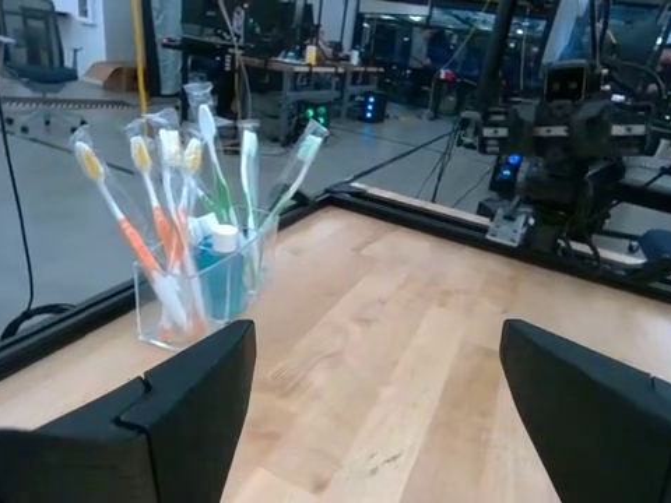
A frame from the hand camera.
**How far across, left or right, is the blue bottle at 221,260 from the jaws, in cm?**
11.4 centimetres left

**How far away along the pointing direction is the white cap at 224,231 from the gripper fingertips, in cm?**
30.5 centimetres

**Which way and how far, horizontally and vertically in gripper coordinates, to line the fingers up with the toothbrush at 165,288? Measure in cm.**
15.5 centimetres left, 10.1 centimetres down

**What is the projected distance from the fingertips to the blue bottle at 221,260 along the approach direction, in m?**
0.287 metres

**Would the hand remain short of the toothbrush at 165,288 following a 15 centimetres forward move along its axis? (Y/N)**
Y

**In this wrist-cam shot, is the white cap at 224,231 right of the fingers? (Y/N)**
N

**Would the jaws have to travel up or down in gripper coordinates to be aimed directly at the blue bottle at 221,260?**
down

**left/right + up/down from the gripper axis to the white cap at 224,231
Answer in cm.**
11.4 centimetres left, 6.6 centimetres down

